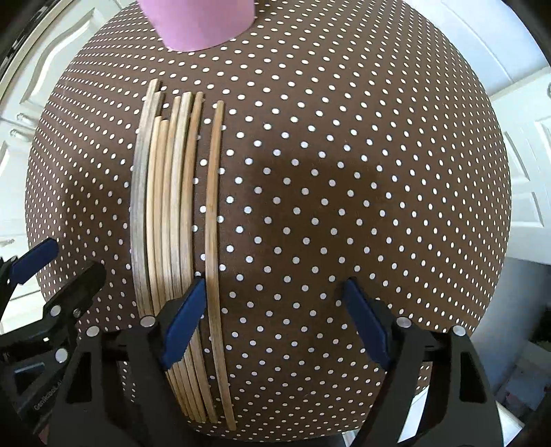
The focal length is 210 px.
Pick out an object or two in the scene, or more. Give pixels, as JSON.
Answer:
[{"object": "cup", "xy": [203, 20]}]

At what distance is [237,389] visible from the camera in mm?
115

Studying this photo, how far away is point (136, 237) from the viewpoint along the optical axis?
0.358 ft

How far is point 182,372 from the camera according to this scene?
0.361ft

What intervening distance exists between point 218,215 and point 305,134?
0.066m

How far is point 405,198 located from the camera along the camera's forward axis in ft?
0.369

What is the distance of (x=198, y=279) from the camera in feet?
0.337

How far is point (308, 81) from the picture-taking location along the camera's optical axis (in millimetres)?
110

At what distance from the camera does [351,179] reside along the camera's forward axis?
0.367 ft

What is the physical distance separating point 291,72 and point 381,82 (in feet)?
0.210

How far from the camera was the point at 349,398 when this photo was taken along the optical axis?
117 millimetres

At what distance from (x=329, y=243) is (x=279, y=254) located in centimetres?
2.8

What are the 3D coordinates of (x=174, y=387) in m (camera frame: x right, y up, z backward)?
(-0.075, -0.122, -0.110)

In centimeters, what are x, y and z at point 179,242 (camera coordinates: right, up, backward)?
(-5.4, -1.0, -11.0)

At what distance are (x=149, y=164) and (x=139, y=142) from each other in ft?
0.067
